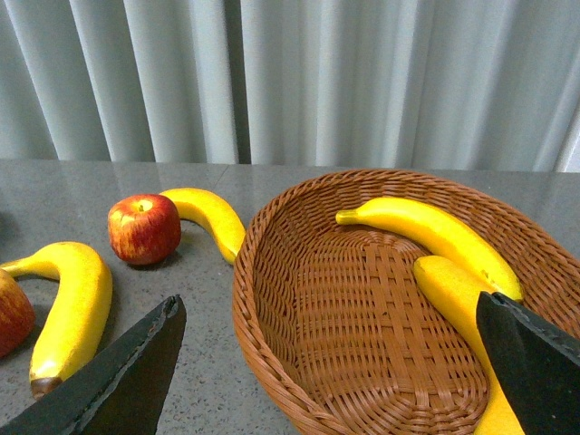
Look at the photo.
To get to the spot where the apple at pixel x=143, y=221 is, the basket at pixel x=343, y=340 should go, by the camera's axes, 18.4 cm left, 9.2 cm up and 7.3 cm forward.
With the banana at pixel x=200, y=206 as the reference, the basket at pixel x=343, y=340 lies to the right in the picture.
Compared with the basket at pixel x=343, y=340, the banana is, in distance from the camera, farther.
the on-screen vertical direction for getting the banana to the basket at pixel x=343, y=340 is down
